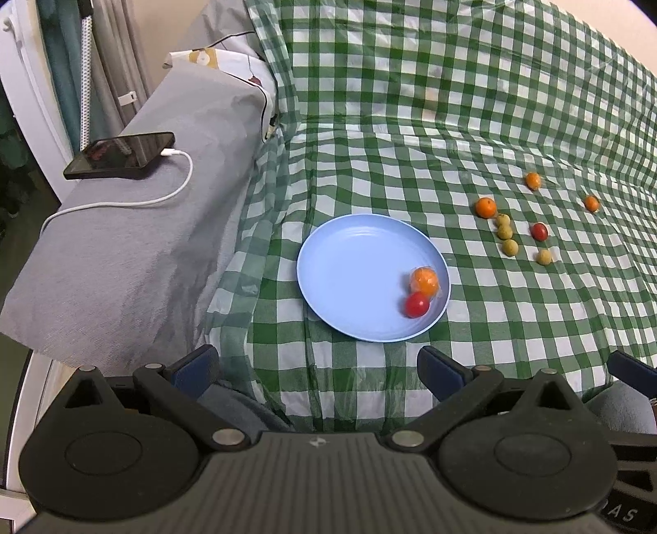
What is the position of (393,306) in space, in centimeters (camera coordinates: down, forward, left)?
(3.9, 37.2, -9.1)

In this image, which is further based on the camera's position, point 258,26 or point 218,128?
point 258,26

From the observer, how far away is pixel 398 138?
593mm

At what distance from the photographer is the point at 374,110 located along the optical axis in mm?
632

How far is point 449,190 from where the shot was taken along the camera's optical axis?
20.13 inches

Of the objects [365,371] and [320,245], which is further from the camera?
[320,245]

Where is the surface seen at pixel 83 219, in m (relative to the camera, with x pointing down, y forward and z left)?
(-0.057, 0.241, 0.243)

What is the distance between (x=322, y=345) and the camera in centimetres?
34.3

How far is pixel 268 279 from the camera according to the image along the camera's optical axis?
383 millimetres

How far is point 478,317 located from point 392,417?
6.90 inches

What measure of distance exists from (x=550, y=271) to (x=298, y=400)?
0.45 meters

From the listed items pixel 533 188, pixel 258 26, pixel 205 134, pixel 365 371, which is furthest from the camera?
pixel 533 188

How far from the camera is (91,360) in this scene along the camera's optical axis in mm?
189

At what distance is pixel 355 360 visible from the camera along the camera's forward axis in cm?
33.4

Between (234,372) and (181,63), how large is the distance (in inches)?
20.74

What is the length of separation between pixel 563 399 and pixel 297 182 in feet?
1.61

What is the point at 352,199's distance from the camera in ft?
1.59

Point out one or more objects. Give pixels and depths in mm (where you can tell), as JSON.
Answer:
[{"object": "white cable", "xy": [136, 204]}, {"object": "black phone", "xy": [121, 155], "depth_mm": 286}, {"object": "grey armrest", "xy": [136, 230], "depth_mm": 257}]
